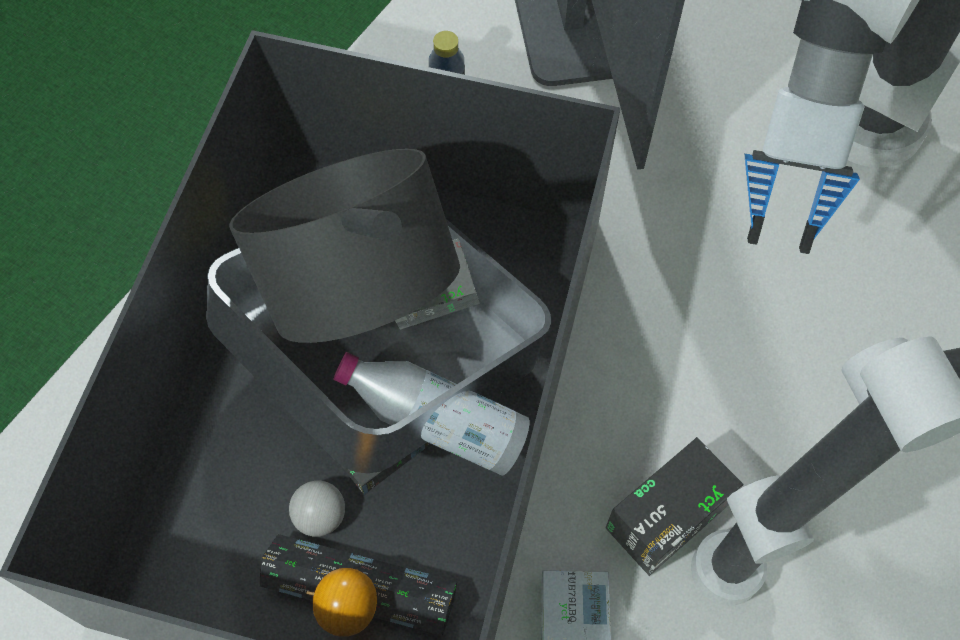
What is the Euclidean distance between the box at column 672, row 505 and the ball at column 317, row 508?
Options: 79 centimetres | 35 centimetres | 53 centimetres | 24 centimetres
35 centimetres
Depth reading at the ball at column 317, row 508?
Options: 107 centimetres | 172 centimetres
107 centimetres
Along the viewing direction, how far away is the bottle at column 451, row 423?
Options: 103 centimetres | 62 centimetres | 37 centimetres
103 centimetres
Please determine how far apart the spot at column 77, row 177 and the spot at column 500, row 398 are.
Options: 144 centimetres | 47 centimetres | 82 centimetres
144 centimetres
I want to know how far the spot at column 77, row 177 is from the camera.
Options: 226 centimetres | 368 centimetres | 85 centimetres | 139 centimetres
226 centimetres
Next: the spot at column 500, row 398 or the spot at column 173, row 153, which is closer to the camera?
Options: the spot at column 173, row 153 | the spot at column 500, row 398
the spot at column 500, row 398
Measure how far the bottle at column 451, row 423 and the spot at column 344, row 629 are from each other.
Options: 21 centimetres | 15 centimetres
21 centimetres
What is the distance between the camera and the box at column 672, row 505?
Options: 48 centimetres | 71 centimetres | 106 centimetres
106 centimetres
